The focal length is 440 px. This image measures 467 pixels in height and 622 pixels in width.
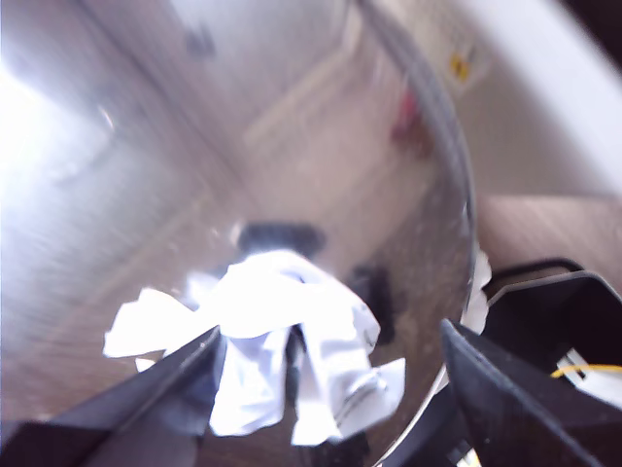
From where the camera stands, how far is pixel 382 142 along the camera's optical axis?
0.654 feet

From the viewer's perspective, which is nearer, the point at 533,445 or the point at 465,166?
the point at 533,445

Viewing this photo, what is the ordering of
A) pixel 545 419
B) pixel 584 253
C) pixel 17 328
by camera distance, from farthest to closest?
pixel 584 253 → pixel 17 328 → pixel 545 419

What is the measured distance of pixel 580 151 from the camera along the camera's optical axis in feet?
0.776

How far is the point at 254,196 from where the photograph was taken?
19.6cm

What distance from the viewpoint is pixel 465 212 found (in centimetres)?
20.1

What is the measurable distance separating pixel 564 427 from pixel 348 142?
5.80 inches

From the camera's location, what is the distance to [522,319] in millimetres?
745

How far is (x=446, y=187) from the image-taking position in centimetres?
20.1

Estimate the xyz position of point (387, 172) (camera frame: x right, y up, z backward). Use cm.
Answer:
(3.0, 3.2, -19.9)

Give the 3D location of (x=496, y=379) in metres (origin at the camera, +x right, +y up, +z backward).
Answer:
(0.039, -0.031, -0.100)

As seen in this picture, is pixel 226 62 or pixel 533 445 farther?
pixel 226 62

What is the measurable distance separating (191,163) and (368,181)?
7.9 centimetres

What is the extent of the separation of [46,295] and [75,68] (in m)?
0.100

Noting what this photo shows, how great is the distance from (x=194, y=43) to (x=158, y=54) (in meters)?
0.017

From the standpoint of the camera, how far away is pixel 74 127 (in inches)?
7.65

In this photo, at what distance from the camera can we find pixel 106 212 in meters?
0.193

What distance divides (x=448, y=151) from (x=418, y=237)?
42 mm

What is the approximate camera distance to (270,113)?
198 mm

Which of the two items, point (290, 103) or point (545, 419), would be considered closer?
point (545, 419)

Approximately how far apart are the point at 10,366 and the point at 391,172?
186 millimetres

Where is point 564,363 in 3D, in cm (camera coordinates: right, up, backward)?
(40.3, -20.2, -73.7)

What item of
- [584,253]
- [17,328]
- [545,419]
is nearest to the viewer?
[545,419]
